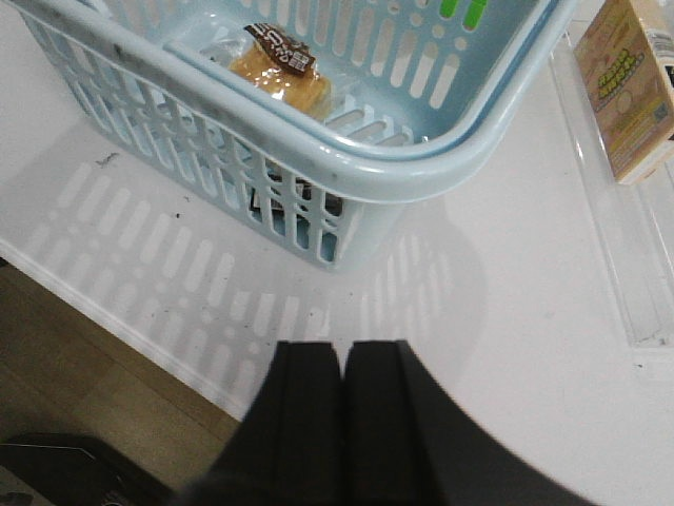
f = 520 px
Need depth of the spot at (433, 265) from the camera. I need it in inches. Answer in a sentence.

The camera sees the spot at (433, 265) at a depth of 16 inches.

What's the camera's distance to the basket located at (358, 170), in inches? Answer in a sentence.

The depth of the basket located at (358, 170) is 8 inches.

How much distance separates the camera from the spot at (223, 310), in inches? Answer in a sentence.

The spot at (223, 310) has a depth from the camera of 14 inches.

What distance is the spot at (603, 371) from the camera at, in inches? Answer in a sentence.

The spot at (603, 371) lies at roughly 15 inches from the camera.

